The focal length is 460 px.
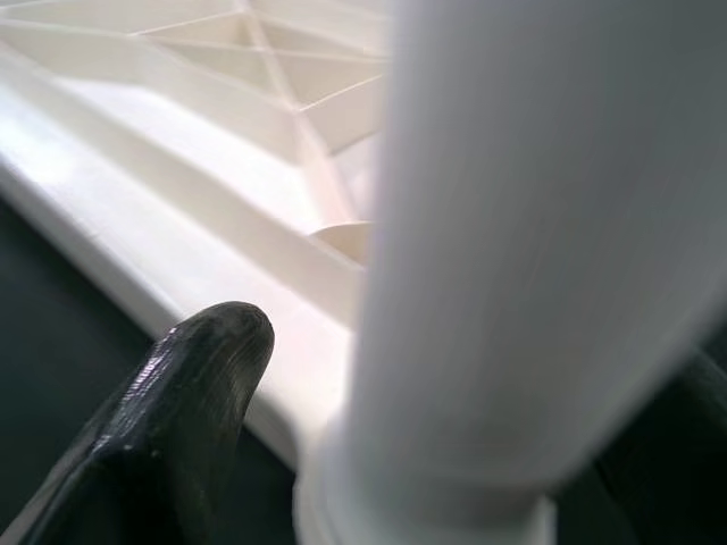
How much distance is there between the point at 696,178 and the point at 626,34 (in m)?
0.03

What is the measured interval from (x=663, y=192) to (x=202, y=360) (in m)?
0.09

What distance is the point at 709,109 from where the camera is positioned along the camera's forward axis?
7.5cm

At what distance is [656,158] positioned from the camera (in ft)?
0.27

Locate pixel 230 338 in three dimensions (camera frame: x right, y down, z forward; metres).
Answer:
(-0.023, 0.012, 0.079)

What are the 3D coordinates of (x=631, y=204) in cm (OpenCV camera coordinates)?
(5.0, -1.2, 8.6)

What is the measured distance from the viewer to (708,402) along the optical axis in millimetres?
64

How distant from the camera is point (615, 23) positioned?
7.5 cm

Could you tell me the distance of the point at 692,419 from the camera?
65 mm

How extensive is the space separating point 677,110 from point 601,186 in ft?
0.06

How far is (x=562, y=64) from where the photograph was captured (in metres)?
0.06

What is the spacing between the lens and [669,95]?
0.08 m

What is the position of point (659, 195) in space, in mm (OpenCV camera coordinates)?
(54, -13, 84)

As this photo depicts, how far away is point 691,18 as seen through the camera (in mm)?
73

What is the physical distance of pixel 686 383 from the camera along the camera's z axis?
67 mm
